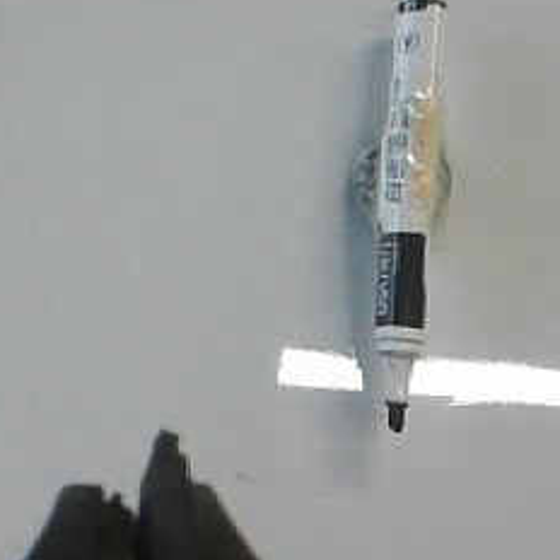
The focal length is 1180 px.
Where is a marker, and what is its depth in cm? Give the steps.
Position in the image: (411, 177)
Edges: (377, 200), (434, 207)
Span in the image = √((434 − 377)² + (207 − 200)²) = 57 px
Physical span ≈ 1.7 cm
Depth = focal length × physical span ÷ span in the image = 1180 × 1.7 ÷ 57 = 35.2 cm
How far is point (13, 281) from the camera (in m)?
0.379
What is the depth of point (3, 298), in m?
0.379
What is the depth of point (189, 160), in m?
0.383
